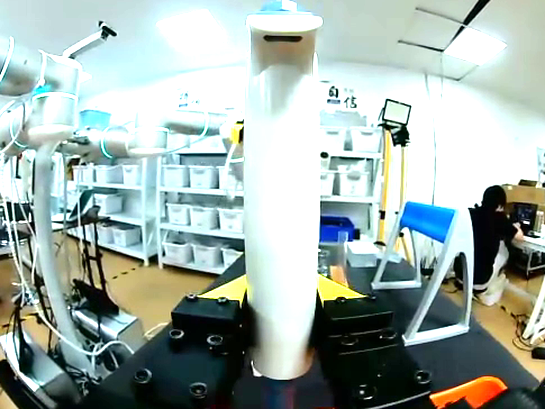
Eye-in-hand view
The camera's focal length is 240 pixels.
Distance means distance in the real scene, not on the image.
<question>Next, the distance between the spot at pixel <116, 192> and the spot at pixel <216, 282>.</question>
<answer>My estimate is 3.37 m.</answer>
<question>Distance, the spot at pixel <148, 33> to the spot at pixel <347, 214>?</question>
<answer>I'd say 3.09 m.</answer>
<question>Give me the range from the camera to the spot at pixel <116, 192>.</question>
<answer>Somewhere near 3.13 m.</answer>
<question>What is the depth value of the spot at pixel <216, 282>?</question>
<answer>Somewhere near 0.68 m.</answer>
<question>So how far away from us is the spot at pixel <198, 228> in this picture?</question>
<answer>Somewhere near 2.39 m.</answer>
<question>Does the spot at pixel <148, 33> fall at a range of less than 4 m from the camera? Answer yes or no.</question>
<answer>yes</answer>
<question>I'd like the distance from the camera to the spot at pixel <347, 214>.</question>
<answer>The spot at pixel <347, 214> sits about 2.65 m away.</answer>
